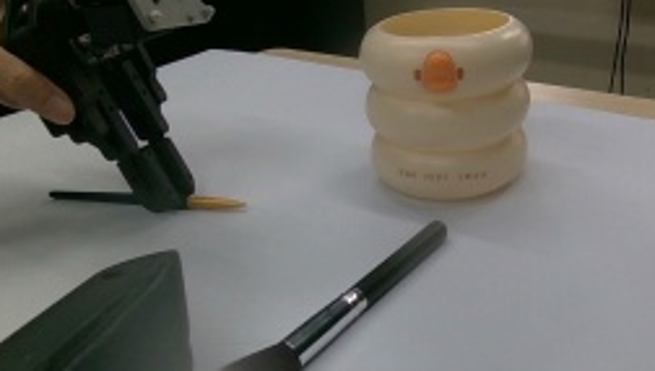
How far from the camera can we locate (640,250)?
27.4 cm

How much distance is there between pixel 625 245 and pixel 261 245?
20.2 centimetres

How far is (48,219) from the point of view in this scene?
39.9 cm

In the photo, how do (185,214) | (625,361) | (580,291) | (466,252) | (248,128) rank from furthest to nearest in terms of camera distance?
(248,128)
(185,214)
(466,252)
(580,291)
(625,361)

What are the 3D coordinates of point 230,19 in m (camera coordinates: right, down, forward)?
(-0.229, -0.402, 1.461)

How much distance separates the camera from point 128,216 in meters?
0.385

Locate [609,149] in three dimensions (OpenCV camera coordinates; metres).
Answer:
(0.200, -0.027, 0.379)

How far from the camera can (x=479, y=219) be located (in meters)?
0.324

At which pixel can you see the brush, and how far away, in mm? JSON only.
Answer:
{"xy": [214, 201], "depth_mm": 377}

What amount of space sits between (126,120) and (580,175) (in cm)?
29.4

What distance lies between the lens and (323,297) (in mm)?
279

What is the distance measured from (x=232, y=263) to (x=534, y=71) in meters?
1.473

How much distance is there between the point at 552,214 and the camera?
0.316 metres

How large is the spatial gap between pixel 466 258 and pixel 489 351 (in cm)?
7.0

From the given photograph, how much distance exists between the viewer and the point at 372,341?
9.69 inches

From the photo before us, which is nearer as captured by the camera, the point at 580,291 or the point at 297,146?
the point at 580,291

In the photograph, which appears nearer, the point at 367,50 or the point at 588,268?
the point at 588,268

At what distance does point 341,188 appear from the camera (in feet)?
1.249
